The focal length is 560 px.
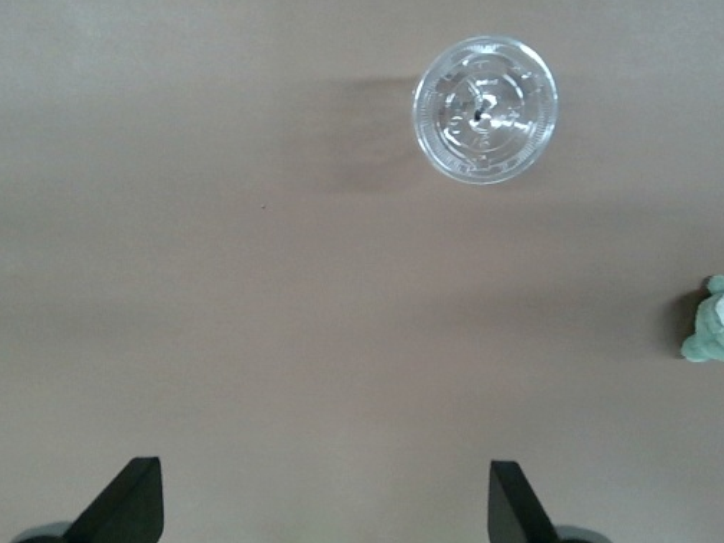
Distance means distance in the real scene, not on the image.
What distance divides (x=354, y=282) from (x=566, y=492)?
0.362 meters

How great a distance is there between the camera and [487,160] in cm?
38.5

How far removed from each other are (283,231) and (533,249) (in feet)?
0.818

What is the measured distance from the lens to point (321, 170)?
528 mm

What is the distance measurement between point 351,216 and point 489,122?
19.6cm

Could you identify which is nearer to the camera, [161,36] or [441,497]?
[161,36]

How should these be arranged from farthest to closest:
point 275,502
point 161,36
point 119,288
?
point 275,502 → point 119,288 → point 161,36

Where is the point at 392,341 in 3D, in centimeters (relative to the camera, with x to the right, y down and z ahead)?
(3.3, 7.3, 58.5)

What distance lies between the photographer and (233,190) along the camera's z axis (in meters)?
0.533

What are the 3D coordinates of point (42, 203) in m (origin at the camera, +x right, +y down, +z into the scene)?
(-0.307, -0.066, 0.535)

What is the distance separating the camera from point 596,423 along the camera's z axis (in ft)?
2.029

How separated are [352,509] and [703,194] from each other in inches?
20.05

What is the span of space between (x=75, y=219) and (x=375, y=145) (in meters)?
0.299

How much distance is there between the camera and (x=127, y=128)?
0.514 m

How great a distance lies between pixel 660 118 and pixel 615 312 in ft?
0.648

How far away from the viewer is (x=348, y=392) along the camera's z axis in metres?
0.603

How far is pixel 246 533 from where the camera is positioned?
661mm

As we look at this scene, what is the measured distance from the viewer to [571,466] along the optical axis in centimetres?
63.6

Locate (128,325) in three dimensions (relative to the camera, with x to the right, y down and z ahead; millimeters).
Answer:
(-241, 56, 575)

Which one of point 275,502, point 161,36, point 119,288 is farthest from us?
point 275,502

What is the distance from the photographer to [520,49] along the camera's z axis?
364 mm

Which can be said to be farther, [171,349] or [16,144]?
[171,349]

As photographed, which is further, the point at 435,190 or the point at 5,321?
the point at 5,321
